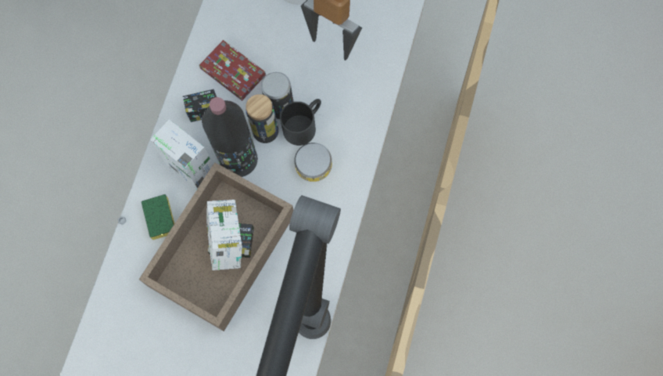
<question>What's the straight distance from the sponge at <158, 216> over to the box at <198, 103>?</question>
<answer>0.27 m.</answer>
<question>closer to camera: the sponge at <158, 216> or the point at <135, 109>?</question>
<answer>The sponge at <158, 216>.</answer>
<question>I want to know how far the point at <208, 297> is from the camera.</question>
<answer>1.77 m.</answer>
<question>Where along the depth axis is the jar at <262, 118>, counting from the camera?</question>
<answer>1.75 m.</answer>
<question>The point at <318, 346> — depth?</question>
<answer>1.74 m.</answer>
